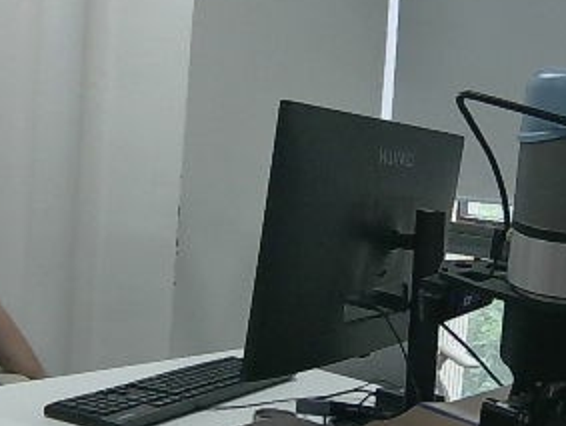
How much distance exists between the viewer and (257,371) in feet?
3.413

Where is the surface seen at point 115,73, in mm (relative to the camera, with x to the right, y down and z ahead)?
(-447, -375, 2579)

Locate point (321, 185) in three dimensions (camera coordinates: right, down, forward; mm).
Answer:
(45, -33, 1085)

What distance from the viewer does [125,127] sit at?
255.9 centimetres

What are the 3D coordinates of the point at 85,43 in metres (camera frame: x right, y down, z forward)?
(-0.538, -0.465, 2.643)

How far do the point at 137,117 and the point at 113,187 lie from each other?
0.208m

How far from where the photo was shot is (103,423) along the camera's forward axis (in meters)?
1.253

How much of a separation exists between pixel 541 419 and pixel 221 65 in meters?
1.981

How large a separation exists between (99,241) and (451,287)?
2.055 m

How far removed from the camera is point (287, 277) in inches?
41.62

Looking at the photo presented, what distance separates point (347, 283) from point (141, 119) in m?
1.464

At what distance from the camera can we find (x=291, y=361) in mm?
1097

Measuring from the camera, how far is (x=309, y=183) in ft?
3.491

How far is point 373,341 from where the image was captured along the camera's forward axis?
1.258 m

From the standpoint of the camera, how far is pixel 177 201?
2.438 metres

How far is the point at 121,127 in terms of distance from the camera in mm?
2565

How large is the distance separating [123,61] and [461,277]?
2.036m
